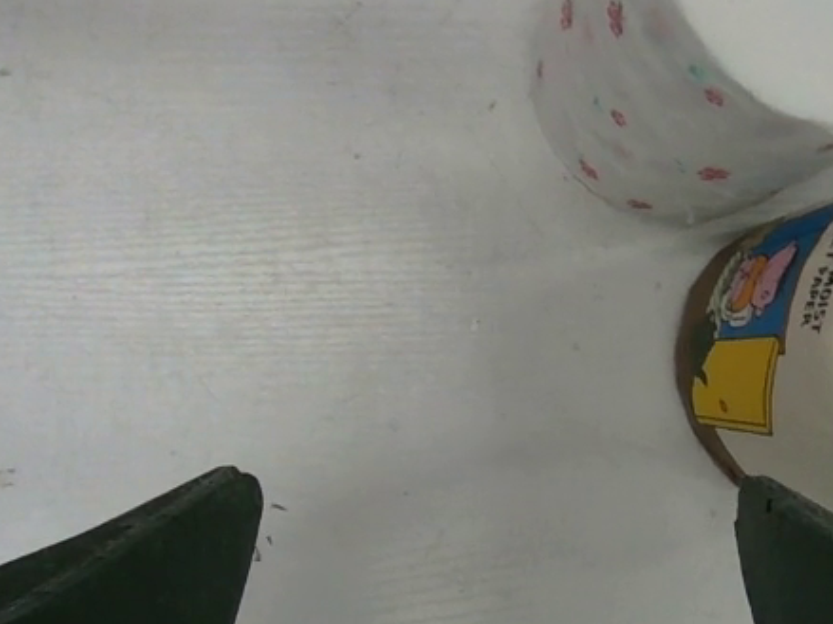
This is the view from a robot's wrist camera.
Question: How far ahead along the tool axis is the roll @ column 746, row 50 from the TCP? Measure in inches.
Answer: 4.2 inches

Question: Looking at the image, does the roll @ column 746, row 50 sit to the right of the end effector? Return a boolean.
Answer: true

